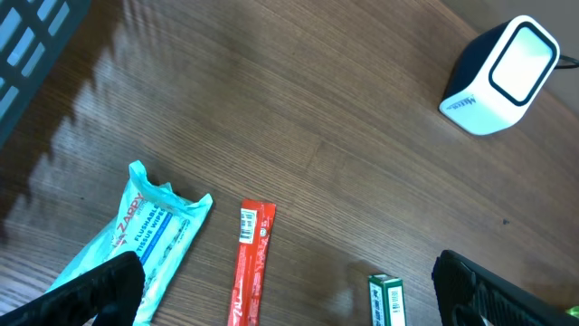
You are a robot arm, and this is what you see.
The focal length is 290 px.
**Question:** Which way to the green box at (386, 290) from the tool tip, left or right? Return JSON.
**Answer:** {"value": "right"}

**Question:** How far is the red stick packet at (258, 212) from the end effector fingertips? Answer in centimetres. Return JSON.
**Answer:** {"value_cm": 20.4}

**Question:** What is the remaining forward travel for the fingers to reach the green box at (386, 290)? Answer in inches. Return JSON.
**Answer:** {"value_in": 5.8}

